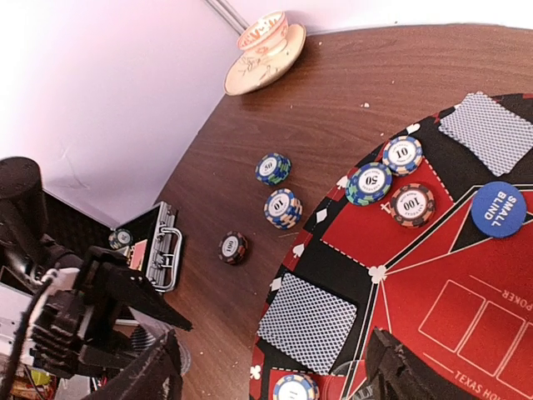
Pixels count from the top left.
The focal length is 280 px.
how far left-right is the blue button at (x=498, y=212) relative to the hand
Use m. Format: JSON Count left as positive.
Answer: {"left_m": -0.178}
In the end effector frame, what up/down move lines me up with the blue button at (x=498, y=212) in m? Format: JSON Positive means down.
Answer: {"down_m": -0.007}
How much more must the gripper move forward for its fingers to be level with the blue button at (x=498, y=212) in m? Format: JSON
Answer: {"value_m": 0.092}
